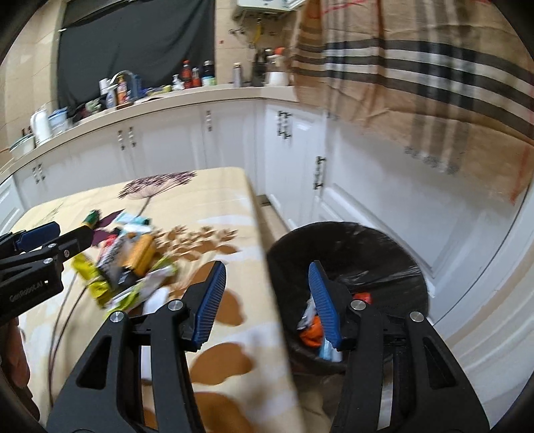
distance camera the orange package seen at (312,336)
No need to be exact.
0.29 meters

